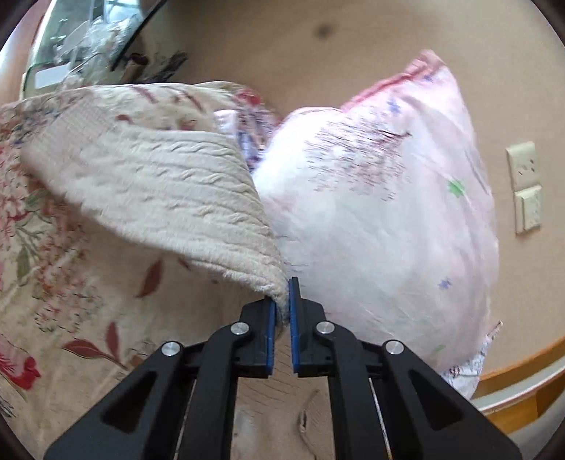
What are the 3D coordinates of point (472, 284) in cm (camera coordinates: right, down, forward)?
(26.8, 7.7, 22.7)

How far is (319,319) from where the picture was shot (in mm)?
86

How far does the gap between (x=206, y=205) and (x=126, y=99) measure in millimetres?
150

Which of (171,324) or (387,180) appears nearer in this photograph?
(171,324)

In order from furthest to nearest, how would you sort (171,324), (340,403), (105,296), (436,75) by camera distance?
(436,75) > (171,324) > (105,296) > (340,403)

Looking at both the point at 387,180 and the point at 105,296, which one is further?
the point at 387,180

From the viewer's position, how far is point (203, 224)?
0.349 feet

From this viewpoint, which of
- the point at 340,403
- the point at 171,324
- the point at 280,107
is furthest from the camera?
the point at 280,107

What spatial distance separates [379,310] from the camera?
0.25 meters

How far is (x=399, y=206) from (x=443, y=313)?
0.17m

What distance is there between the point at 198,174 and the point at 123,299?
0.10 metres

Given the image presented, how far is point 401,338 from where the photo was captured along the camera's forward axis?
25.8 centimetres

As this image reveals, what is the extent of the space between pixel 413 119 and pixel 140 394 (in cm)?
34.1

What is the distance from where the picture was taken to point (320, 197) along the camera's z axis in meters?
0.24

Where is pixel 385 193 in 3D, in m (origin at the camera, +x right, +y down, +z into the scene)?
(0.115, -0.041, 0.231)

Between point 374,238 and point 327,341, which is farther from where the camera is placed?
point 374,238

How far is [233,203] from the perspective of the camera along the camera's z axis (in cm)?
12.0

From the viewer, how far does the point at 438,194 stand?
0.736 feet

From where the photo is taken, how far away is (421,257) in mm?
230

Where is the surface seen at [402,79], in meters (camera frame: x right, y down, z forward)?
(0.175, -0.220, 0.241)

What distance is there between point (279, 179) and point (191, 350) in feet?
0.70

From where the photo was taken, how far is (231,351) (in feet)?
0.22
